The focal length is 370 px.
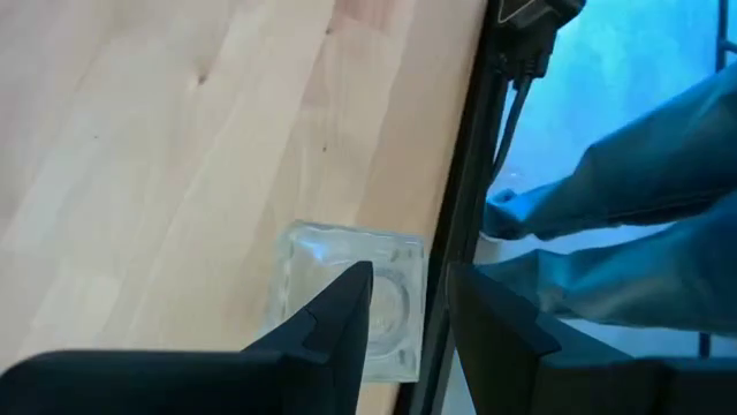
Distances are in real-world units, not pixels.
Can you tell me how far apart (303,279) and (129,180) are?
0.299 feet

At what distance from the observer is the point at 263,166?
0.615 feet

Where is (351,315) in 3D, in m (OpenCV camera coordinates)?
(-0.004, 0.020, 0.071)

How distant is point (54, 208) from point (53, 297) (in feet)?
0.123

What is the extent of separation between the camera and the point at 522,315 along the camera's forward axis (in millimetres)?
71

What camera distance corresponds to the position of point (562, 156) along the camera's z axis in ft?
4.418

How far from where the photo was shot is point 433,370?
200 mm

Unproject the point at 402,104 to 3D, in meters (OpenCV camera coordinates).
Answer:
(0.018, -0.063, 0.220)

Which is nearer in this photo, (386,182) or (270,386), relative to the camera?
(270,386)

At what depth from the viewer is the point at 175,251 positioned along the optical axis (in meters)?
0.169

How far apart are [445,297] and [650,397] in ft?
0.572

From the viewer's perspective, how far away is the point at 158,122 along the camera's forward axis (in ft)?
0.569

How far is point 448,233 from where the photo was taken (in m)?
0.215

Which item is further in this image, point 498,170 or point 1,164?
point 498,170

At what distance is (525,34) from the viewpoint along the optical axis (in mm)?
225

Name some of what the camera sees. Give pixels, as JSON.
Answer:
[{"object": "clear square vase", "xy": [390, 307]}]

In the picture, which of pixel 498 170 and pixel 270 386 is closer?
pixel 270 386

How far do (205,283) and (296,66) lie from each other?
0.120m
